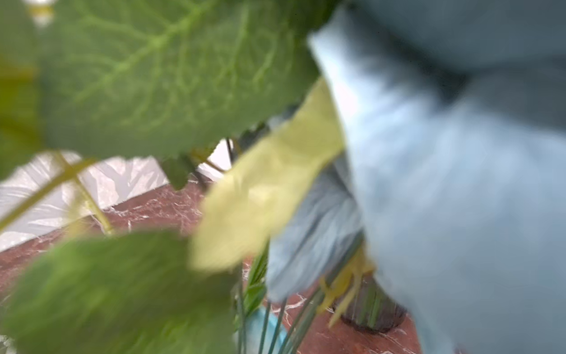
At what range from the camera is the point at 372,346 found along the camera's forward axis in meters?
0.392

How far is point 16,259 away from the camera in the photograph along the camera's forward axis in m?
0.458

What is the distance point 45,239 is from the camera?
1.666 feet

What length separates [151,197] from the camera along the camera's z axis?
0.655 metres

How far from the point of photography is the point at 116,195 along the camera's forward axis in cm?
70.5
